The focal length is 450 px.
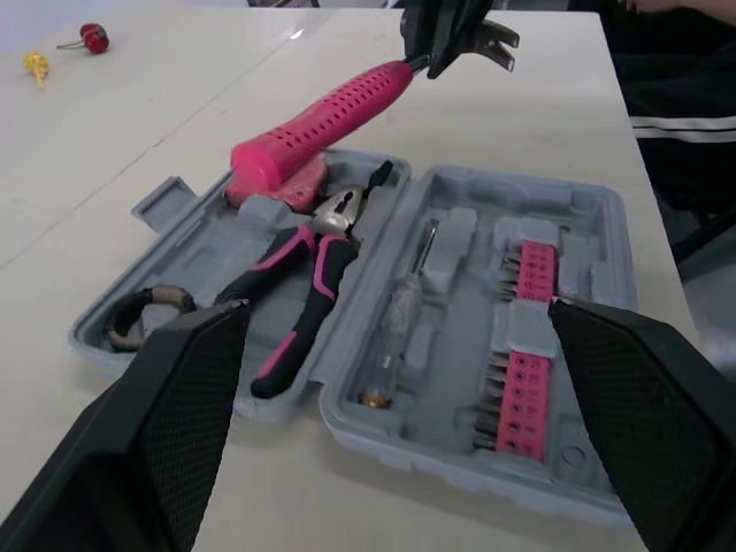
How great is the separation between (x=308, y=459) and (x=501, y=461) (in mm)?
78

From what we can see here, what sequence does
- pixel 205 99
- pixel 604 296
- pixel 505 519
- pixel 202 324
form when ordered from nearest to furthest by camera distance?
pixel 202 324
pixel 505 519
pixel 604 296
pixel 205 99

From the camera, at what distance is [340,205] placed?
0.283 meters

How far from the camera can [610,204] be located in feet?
0.864

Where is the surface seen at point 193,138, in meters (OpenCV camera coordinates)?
(-0.158, -0.123, 0.404)

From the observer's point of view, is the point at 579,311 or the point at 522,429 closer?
the point at 579,311

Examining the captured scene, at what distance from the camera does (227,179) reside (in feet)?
1.022

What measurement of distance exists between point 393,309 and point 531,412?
0.077m

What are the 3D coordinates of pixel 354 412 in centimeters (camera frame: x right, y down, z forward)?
(-0.6, 5.4, 17.9)

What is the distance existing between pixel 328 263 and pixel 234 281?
0.163ft

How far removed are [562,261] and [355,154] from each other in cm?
15.8

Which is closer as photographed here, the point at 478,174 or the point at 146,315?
the point at 146,315

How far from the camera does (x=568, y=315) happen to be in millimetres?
94

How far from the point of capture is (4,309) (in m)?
0.260

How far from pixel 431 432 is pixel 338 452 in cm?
4.0

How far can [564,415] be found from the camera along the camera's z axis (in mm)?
190

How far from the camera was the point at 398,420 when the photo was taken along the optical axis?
17.6 centimetres

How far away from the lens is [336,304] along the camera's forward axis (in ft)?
0.724

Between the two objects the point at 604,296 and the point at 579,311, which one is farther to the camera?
the point at 604,296

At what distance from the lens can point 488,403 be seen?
190 mm

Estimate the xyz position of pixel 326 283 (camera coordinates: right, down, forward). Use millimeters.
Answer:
(-22, 4, 233)

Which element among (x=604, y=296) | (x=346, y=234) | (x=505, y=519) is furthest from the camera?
(x=346, y=234)

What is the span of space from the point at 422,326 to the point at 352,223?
0.083 meters
